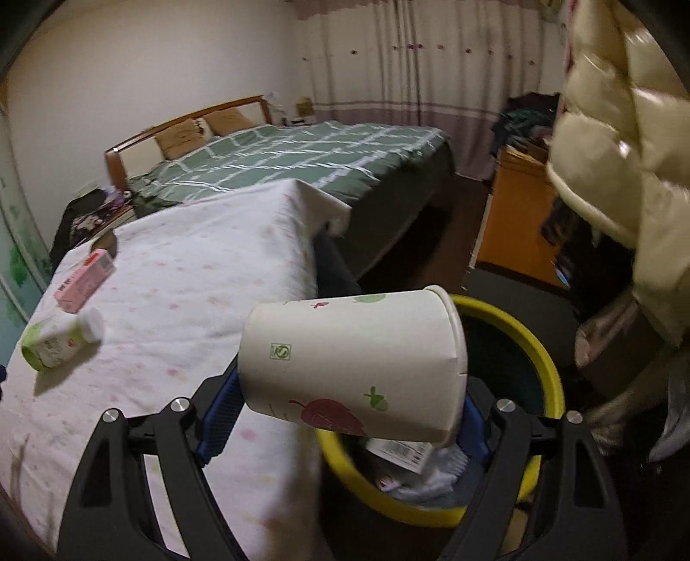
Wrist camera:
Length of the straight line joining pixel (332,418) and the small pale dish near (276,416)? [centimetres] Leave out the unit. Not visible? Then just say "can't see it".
can't see it
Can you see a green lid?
No.
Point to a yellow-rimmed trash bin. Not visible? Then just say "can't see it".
(548,380)
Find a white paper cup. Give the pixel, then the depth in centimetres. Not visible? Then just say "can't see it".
(354,367), 9.2 centimetres
